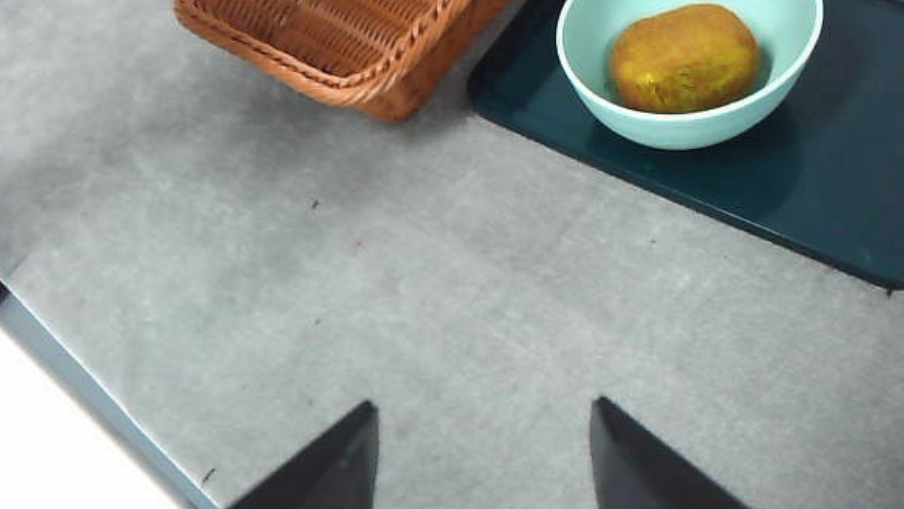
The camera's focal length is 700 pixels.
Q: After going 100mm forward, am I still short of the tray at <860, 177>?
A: yes
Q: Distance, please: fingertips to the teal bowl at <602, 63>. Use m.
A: 0.289
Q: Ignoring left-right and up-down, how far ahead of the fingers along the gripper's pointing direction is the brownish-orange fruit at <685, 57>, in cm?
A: 24.5
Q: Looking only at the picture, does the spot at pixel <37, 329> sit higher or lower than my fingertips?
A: higher
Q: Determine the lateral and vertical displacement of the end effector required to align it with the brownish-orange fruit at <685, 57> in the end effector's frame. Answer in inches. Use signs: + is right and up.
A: 3.8, 1.5
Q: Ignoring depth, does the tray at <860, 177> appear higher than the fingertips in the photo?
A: yes
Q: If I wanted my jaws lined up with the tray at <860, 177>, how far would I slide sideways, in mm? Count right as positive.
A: 178
